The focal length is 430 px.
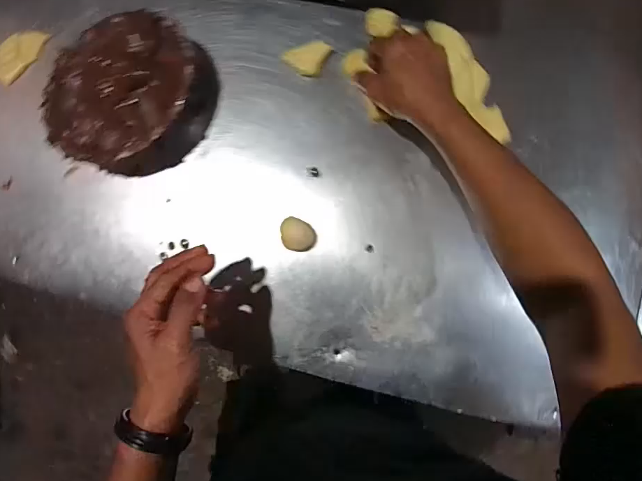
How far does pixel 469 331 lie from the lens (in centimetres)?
46.0

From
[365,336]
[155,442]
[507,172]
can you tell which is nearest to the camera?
[155,442]

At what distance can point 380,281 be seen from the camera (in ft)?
1.486

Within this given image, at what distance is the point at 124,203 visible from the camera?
45.7 cm

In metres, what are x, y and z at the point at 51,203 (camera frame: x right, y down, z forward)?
(-0.330, -0.054, 0.456)

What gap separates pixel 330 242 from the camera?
0.454 meters

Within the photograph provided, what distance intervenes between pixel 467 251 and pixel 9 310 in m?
1.507

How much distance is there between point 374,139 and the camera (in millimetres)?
459

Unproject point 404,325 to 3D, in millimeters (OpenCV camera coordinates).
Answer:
(91, 90, 454)

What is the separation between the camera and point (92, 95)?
401 mm

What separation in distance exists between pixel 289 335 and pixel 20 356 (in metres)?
1.244

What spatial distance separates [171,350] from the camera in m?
0.286

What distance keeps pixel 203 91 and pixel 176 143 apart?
0.068 meters

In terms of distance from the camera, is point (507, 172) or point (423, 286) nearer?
point (507, 172)

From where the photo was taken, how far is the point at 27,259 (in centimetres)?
45.5

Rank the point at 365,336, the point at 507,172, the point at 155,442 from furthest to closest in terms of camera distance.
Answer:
1. the point at 365,336
2. the point at 507,172
3. the point at 155,442

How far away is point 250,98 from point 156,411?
1.121ft

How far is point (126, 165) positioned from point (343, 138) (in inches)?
9.69

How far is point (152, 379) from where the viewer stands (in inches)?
11.20

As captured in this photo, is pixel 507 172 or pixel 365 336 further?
pixel 365 336

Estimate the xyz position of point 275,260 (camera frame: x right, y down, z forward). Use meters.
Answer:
(-0.048, 0.021, 0.451)

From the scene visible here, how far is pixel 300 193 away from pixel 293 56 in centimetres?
16.1
